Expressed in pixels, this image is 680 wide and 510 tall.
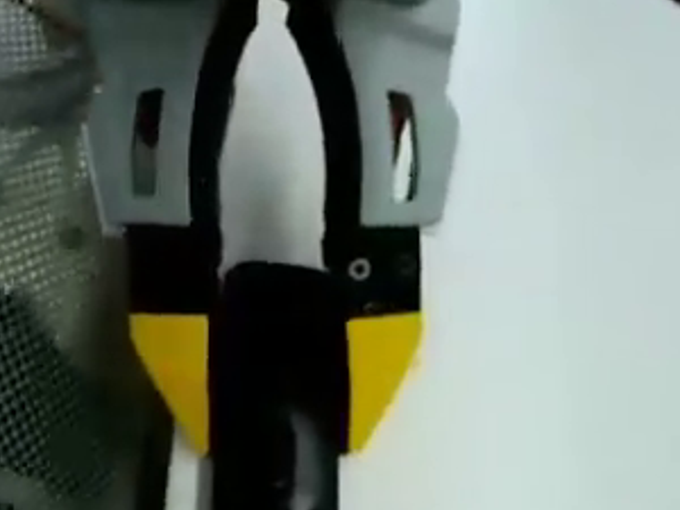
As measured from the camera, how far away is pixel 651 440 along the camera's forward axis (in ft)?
0.524

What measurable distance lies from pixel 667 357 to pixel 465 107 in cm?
16.0

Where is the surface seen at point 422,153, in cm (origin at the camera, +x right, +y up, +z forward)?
(1.9, 2.4, 11.0)

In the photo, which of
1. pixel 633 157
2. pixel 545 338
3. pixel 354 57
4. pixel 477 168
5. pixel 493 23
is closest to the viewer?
pixel 354 57

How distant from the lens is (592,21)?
1.235 ft

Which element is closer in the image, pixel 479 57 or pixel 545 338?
pixel 545 338

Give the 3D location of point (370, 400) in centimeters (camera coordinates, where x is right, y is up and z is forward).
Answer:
(0.8, -3.8, 12.2)

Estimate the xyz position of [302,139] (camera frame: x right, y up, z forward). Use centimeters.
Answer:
(-1.6, 5.3, 21.6)

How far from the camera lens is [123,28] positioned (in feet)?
0.305

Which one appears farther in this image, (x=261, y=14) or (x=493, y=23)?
(x=493, y=23)

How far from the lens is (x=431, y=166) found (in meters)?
0.111

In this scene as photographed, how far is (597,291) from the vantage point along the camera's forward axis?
0.195 m

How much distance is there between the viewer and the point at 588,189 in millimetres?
231

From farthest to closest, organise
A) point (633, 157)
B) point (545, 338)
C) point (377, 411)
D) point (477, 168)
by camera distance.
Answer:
1. point (633, 157)
2. point (477, 168)
3. point (545, 338)
4. point (377, 411)

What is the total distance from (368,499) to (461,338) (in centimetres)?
6.7

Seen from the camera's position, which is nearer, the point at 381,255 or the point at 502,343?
the point at 381,255

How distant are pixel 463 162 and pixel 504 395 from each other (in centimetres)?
11.2

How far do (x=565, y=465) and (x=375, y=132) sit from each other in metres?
0.132

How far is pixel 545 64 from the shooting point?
297 millimetres

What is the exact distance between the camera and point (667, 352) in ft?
0.606

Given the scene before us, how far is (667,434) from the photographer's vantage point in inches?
6.40

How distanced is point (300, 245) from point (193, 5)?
0.345 feet

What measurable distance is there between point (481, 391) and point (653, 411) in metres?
0.087
